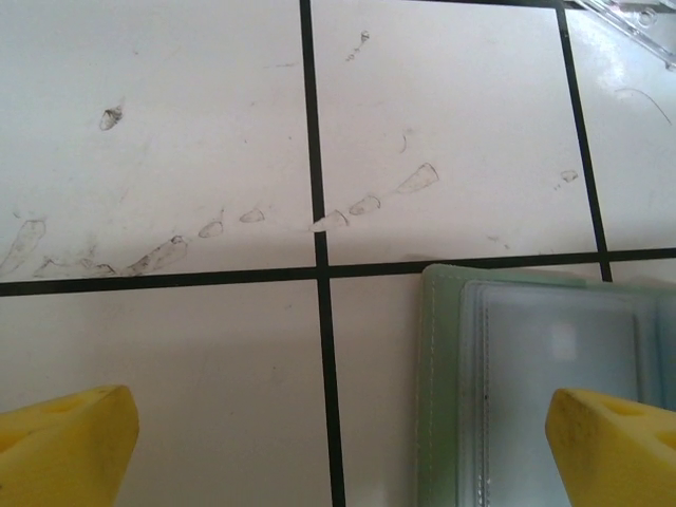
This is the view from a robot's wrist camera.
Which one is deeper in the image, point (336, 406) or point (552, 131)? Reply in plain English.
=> Comparing point (336, 406) and point (552, 131), the more distant object is point (552, 131).
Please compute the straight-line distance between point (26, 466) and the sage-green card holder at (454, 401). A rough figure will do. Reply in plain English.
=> Measured in 3D, the distance from point (26, 466) to the sage-green card holder at (454, 401) is 11 cm.
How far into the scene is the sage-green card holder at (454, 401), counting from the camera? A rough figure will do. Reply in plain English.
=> From where the picture was taken, the sage-green card holder at (454, 401) is about 13 cm away.
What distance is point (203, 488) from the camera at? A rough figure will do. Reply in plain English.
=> Along the camera's viewing axis, point (203, 488) is 12 cm out.
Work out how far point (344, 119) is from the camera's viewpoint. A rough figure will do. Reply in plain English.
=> The camera's distance to point (344, 119) comes out to 14 cm.
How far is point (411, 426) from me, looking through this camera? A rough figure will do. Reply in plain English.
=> The depth of point (411, 426) is 13 cm.
